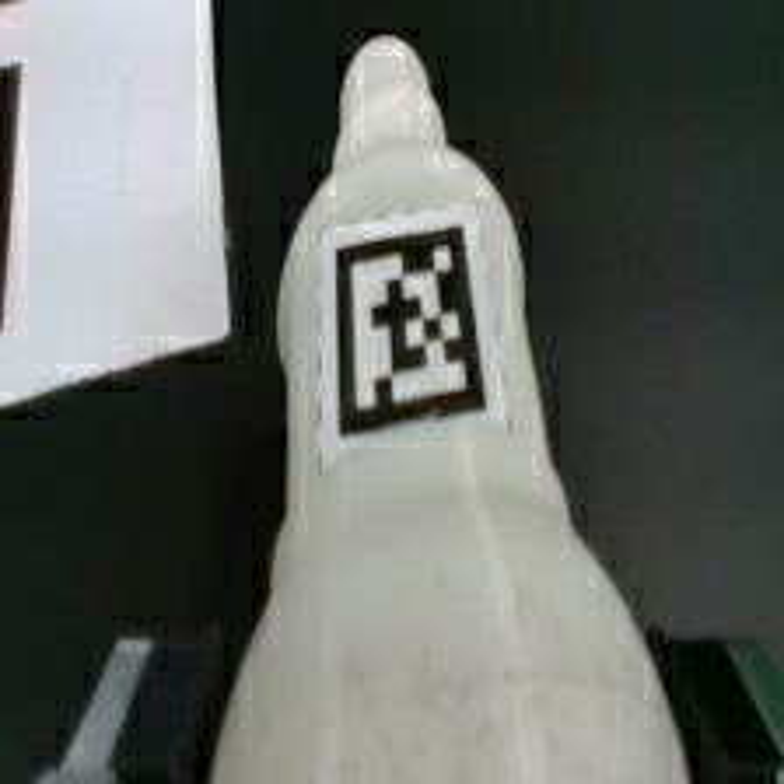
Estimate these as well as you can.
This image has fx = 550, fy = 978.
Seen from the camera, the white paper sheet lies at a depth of 13.0cm.
